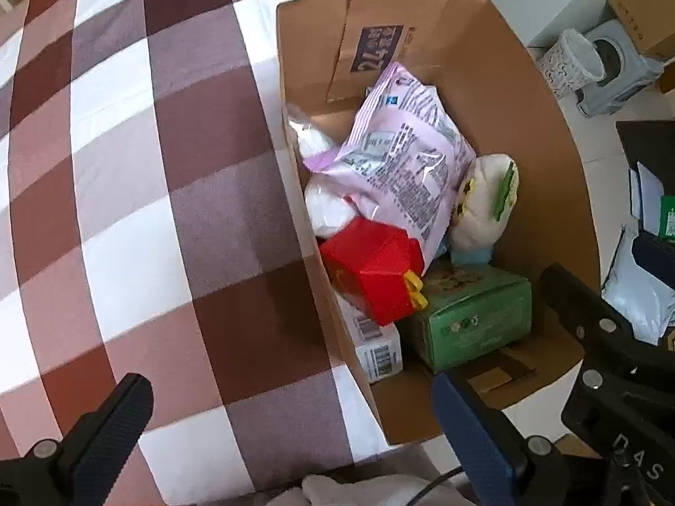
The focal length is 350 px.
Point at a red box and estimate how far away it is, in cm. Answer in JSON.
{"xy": [371, 264], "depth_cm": 16.9}
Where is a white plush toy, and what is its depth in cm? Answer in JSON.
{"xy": [484, 196], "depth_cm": 17.7}
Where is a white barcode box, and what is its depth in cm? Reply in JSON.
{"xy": [374, 348], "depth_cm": 18.7}
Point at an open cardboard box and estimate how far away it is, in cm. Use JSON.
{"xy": [537, 135], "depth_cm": 15.1}
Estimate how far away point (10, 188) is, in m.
0.262
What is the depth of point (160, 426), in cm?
27.6
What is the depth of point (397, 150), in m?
0.174
